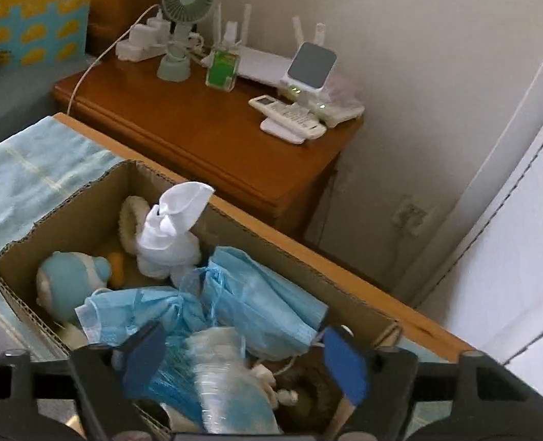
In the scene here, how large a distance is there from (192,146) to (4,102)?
0.387m

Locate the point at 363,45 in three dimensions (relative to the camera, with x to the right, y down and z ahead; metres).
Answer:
(0.193, -0.362, 0.714)

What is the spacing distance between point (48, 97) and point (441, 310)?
2.884 ft

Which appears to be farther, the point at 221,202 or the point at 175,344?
the point at 221,202

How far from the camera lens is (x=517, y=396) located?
6.6cm

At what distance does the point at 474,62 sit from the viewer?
627 millimetres

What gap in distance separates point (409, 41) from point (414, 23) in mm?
42

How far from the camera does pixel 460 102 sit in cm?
68.3

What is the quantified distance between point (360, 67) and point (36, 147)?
24.97 inches

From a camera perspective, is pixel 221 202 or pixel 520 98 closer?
pixel 221 202

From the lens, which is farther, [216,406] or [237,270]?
[237,270]

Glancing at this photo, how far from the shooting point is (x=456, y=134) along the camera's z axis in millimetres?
723

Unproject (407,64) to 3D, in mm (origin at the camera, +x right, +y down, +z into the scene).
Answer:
(279, -318, 695)

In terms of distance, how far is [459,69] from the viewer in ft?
2.129

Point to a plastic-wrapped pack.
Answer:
[229,398]

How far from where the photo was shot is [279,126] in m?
0.612

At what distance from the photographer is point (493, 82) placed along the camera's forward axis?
24.66 inches

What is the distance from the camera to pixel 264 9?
755 millimetres
